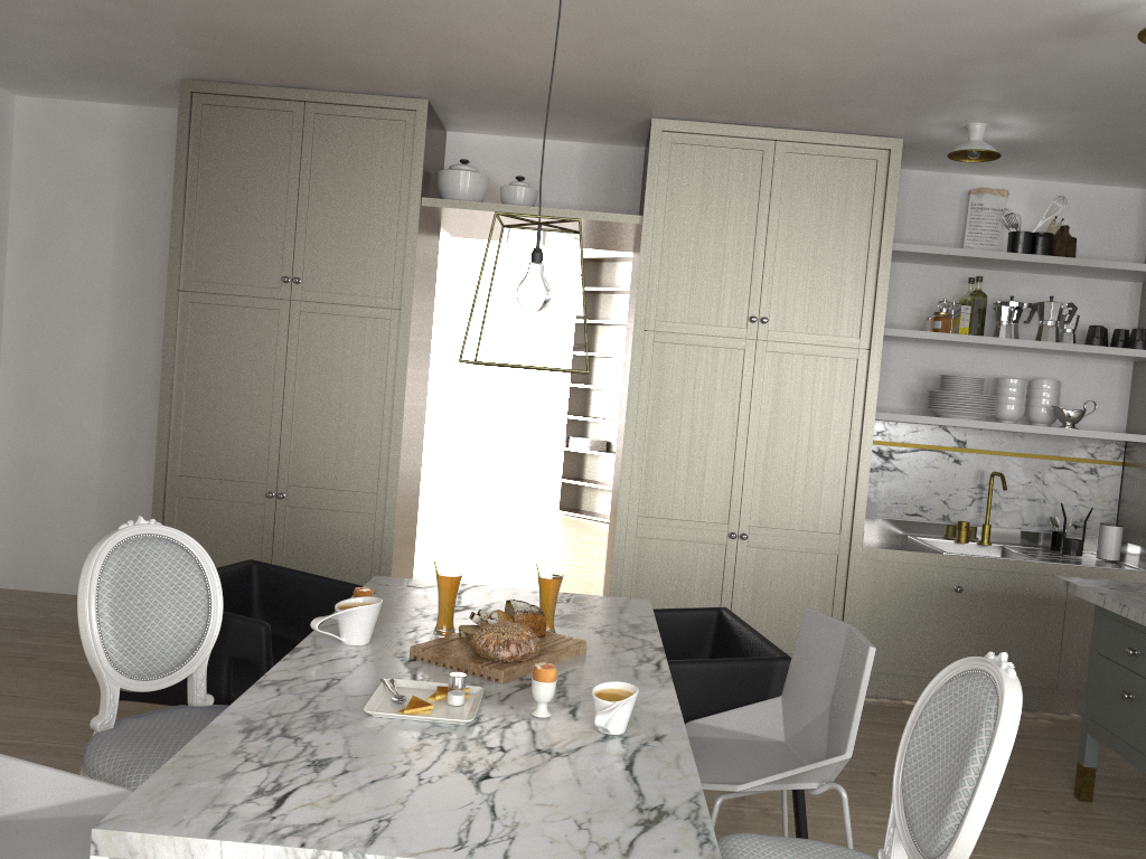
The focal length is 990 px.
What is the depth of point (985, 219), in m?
4.55
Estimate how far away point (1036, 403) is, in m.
4.54
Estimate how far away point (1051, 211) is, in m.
4.40
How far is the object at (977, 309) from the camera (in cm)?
451.3
